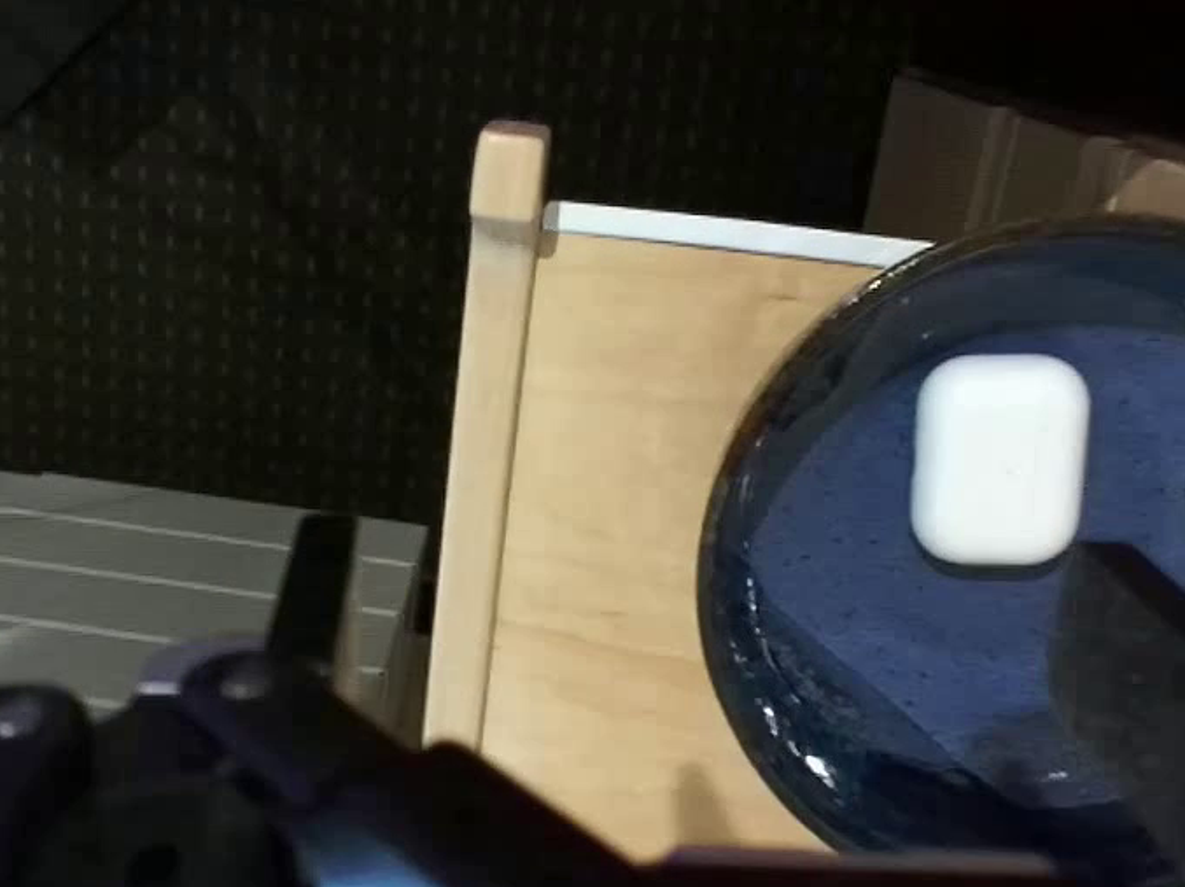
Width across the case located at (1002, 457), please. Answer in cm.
4.7 centimetres
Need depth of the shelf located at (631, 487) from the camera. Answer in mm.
397 millimetres
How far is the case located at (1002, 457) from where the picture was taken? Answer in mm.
357 millimetres
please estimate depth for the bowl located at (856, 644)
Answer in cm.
38.9 centimetres
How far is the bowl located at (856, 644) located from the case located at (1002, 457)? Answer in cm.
7.3 centimetres
